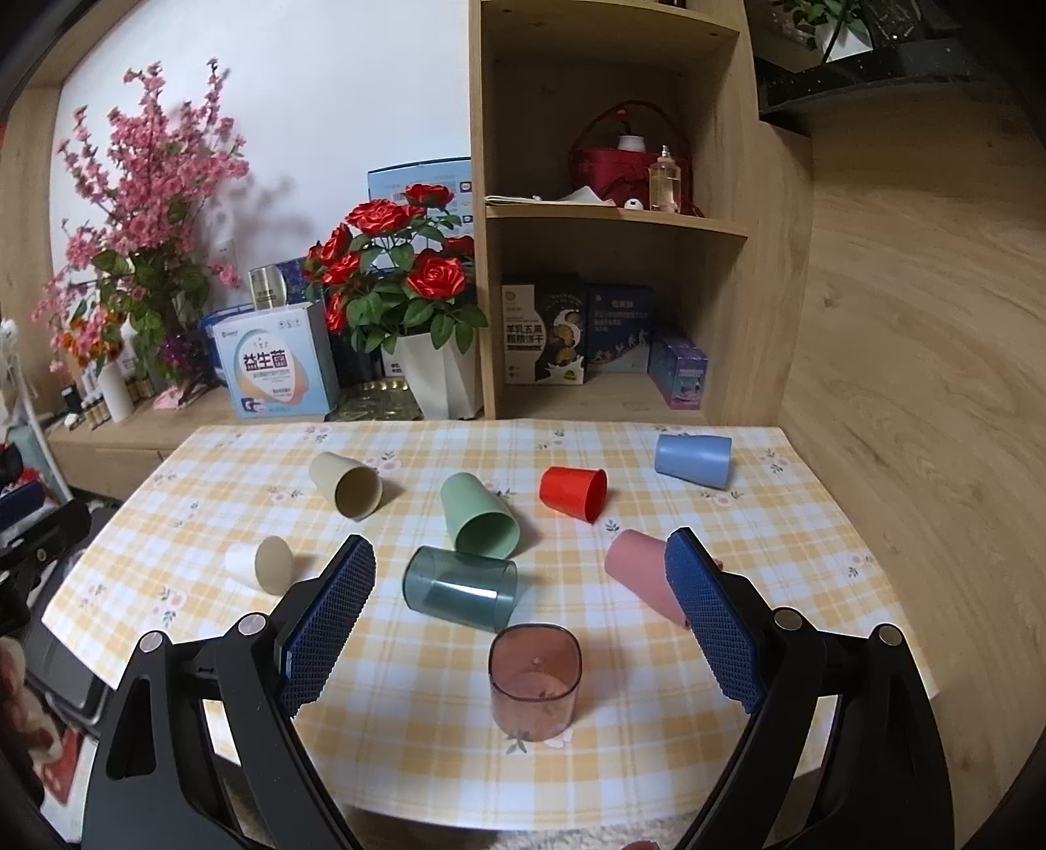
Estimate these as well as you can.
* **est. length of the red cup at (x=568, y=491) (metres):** 0.08
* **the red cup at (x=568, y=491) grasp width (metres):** 0.06
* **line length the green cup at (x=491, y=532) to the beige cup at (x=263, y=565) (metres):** 0.26
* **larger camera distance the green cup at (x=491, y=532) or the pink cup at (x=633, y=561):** green cup
